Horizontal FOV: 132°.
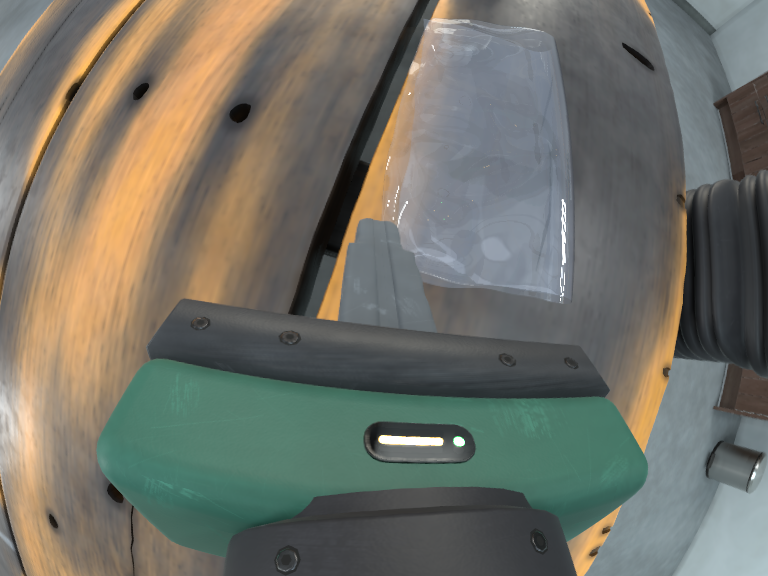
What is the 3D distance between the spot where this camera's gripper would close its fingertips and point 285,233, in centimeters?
7.3

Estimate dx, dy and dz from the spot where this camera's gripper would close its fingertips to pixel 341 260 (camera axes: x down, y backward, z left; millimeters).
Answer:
(8, -40, 24)

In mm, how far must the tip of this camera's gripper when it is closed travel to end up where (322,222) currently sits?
67

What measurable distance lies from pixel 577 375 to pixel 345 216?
0.27m

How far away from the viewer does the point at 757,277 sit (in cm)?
25.6

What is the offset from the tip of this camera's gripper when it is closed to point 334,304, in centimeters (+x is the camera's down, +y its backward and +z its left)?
(3.8, -3.7, 2.8)

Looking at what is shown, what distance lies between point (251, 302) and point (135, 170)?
158mm

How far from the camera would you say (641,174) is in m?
0.26

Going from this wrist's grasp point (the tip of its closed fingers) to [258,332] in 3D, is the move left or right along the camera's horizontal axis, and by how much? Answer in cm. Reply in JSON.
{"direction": "left", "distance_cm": 2.2}

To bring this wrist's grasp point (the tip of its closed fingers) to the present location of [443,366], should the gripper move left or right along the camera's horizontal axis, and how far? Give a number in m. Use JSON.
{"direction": "right", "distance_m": 0.018}

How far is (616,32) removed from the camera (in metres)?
0.28

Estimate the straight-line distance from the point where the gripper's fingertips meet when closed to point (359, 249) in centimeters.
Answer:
4.7

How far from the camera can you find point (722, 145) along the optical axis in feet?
4.28

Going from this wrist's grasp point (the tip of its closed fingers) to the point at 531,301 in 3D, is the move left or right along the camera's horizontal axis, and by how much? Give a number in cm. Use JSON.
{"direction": "right", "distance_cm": 11.7}

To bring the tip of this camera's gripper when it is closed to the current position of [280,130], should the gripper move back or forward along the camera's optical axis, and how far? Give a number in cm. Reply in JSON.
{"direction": "forward", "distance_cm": 4.2}

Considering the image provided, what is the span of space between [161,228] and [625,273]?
39.1 centimetres

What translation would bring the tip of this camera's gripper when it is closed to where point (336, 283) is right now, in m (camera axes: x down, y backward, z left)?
(0.024, -0.038, 0.027)

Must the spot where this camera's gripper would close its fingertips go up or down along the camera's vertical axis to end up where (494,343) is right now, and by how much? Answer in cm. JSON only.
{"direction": "down", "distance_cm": 4.1}

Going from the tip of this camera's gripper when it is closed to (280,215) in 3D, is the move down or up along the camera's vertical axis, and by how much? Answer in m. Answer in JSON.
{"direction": "up", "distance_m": 0.024}

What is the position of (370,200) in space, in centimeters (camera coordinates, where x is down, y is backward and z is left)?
(-6.1, -22.8, 0.9)
